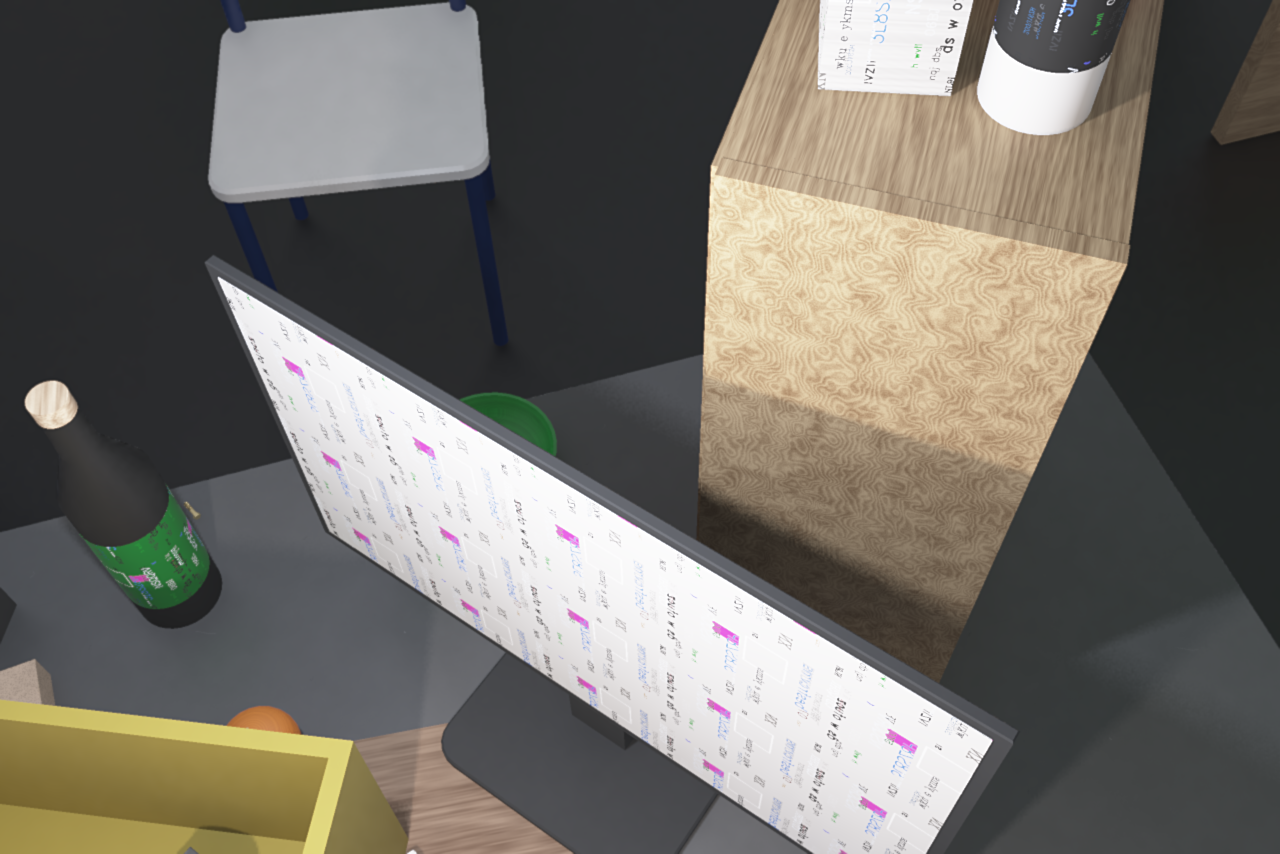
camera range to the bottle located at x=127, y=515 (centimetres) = 98.1
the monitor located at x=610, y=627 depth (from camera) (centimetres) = 83.0
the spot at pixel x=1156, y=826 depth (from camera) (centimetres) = 101.5
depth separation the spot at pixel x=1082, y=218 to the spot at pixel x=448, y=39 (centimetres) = 153.1
